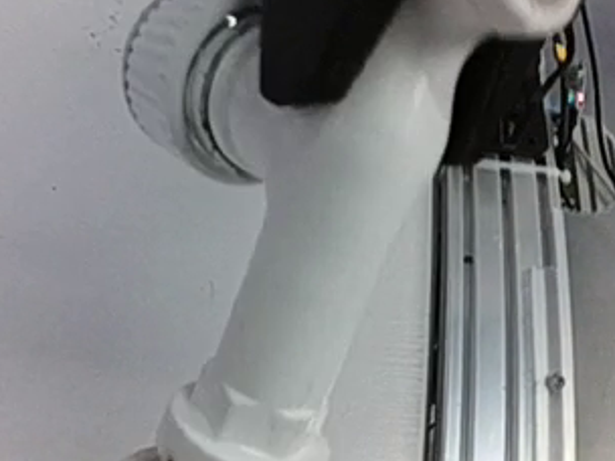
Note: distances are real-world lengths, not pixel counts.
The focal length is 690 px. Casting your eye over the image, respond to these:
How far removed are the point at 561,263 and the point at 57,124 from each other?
0.400 meters

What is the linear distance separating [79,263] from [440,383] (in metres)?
0.257

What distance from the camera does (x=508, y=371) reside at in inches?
17.11

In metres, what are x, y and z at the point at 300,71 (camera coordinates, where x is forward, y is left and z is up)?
(0.081, 0.001, 0.019)

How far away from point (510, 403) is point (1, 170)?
407 millimetres

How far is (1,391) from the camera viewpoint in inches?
16.35

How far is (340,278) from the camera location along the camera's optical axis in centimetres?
8.8

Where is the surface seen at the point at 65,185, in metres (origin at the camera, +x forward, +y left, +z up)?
(0.494, 0.181, 0.033)

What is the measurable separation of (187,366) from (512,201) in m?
0.263

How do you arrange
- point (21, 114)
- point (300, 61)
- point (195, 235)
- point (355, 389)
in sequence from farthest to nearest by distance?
point (21, 114) → point (195, 235) → point (355, 389) → point (300, 61)

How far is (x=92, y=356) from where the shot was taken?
43.3 centimetres

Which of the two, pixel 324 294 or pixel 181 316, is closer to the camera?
pixel 324 294

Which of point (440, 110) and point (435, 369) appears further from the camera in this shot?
point (435, 369)

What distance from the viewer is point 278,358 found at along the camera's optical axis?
0.091 m

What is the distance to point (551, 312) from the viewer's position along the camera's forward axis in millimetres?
455

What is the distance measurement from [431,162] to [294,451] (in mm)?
46

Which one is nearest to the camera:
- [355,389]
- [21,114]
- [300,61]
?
[300,61]

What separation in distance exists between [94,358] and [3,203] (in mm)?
146

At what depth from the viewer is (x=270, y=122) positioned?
91mm

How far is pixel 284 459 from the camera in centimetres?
9.7

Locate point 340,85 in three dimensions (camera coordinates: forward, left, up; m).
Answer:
(0.080, -0.004, 0.017)

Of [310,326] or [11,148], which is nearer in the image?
[310,326]

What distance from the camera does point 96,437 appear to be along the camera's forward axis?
0.407 m
